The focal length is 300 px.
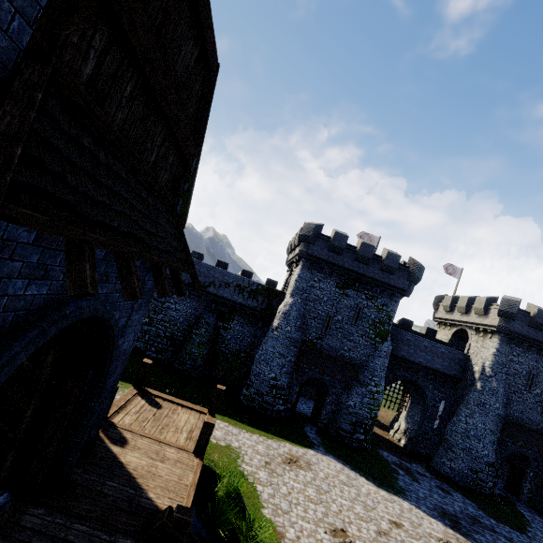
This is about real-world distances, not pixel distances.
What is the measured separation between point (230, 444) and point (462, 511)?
17.4 meters

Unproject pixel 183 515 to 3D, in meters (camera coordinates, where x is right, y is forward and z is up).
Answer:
(-1.63, 5.50, -4.52)

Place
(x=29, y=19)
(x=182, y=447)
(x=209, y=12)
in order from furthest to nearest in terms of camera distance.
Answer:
(x=182, y=447) > (x=209, y=12) > (x=29, y=19)

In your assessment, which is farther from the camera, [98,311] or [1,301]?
[98,311]

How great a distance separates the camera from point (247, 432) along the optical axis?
19943mm

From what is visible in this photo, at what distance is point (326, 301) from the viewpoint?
27.4 meters

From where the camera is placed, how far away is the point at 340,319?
89.8 ft

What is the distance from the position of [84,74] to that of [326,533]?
17.6 m

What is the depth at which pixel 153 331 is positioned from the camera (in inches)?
1147

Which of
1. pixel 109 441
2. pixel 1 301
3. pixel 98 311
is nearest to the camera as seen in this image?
pixel 1 301

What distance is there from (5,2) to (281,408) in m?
27.4

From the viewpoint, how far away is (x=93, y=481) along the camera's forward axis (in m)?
6.19

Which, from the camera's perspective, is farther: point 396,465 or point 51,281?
point 396,465

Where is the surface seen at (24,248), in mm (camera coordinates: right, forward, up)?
(-2501, 2996, 233)

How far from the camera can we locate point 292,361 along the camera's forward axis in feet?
87.1

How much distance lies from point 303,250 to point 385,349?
11.7 meters

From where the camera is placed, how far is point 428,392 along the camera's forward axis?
30831mm

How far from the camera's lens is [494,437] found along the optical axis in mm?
26926

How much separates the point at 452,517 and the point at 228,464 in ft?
51.1

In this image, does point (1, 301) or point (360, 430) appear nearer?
point (1, 301)

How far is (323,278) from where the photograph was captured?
27.5m

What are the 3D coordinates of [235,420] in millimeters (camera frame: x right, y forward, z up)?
(-2575, 21195, -10610)

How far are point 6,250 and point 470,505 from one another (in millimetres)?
31933
